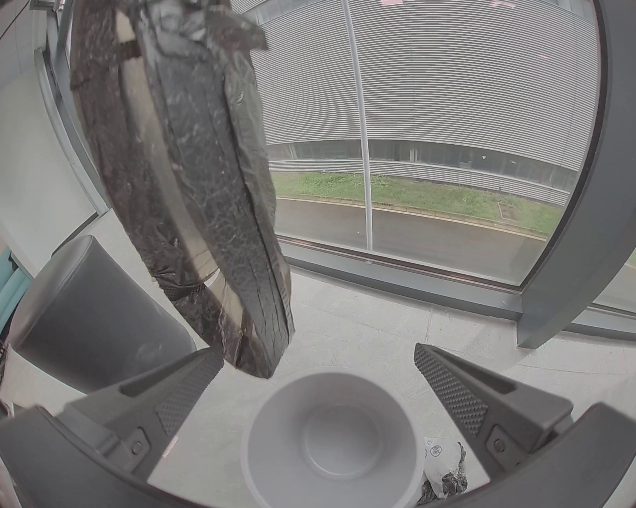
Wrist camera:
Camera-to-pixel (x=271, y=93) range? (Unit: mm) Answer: roughly 405mm
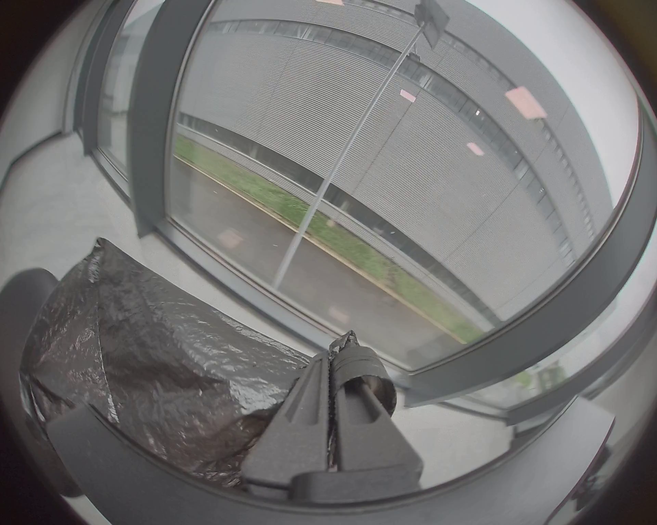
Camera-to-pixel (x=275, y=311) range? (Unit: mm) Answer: roughly 645mm
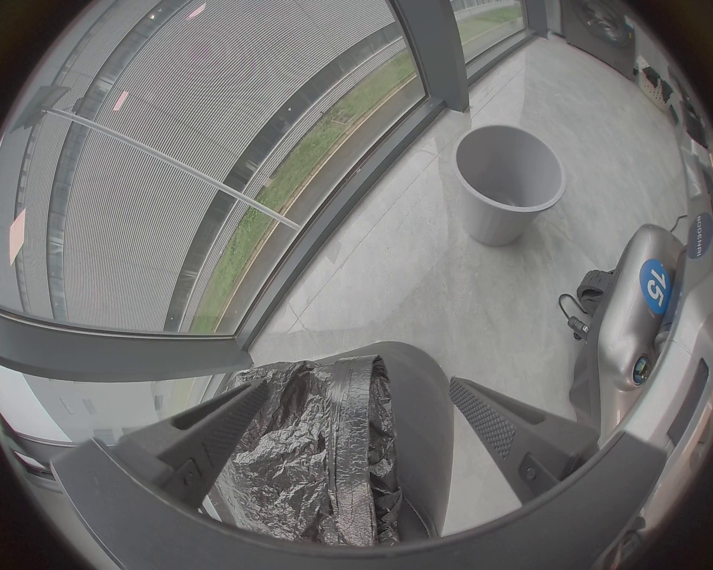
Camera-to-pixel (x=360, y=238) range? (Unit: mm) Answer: roughly 641mm
